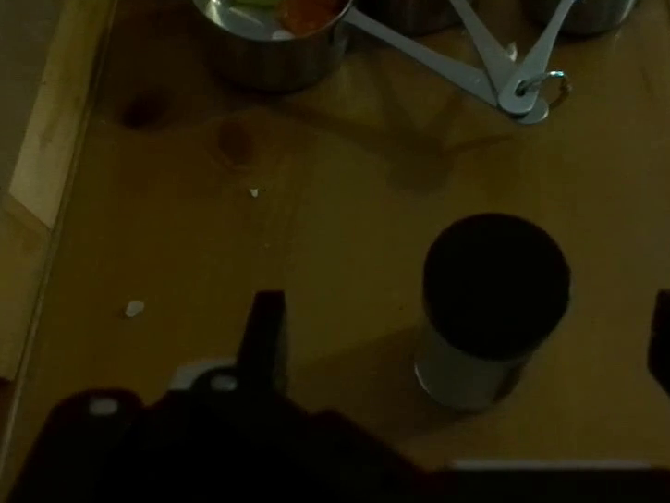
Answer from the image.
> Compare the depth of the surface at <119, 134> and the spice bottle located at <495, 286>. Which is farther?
the surface at <119, 134>
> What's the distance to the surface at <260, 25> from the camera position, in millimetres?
about 363 millimetres
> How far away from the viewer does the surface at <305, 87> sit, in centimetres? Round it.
about 35 centimetres
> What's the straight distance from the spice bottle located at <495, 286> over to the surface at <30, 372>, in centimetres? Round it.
about 21 centimetres
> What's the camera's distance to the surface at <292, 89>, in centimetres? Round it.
about 35 centimetres
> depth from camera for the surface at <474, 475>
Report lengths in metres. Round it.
about 0.09 metres
